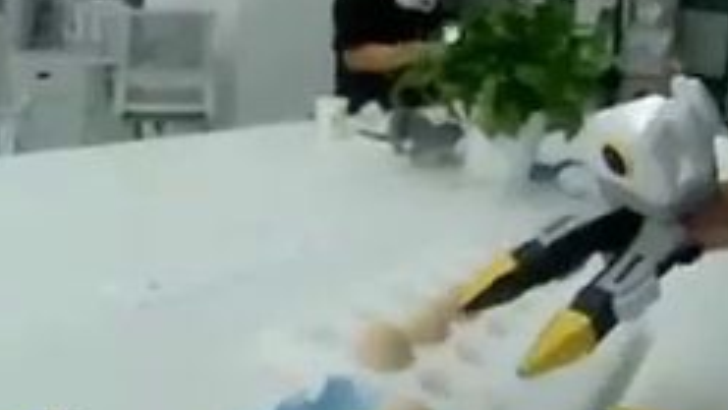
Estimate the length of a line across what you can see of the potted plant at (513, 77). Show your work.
Physical size ≈ 25.1 cm
Edge pixels: (463, 20), (559, 128)
Size in pixels = sqrt((559 - 463)^2 + (128 - 20)^2) = 144 px
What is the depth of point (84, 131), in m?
2.691
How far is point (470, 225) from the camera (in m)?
0.827
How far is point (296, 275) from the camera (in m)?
0.634
